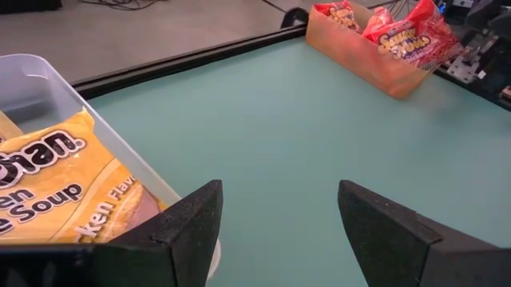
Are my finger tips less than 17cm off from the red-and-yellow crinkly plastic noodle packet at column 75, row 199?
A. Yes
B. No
A
